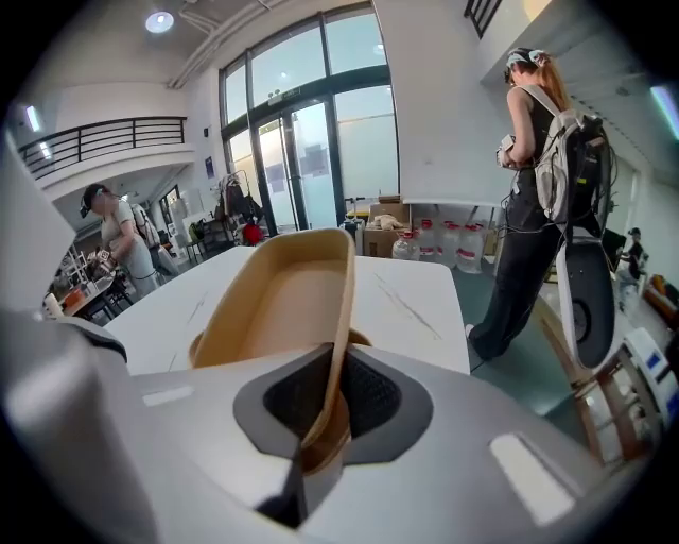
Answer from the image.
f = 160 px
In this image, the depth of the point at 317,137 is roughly 227.5 cm.
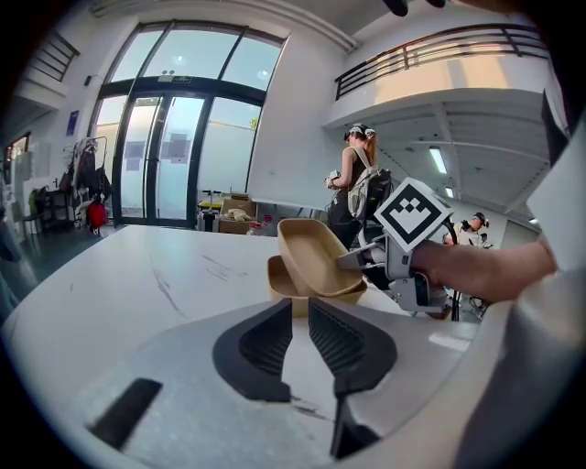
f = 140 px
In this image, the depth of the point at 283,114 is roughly 207.2 cm.
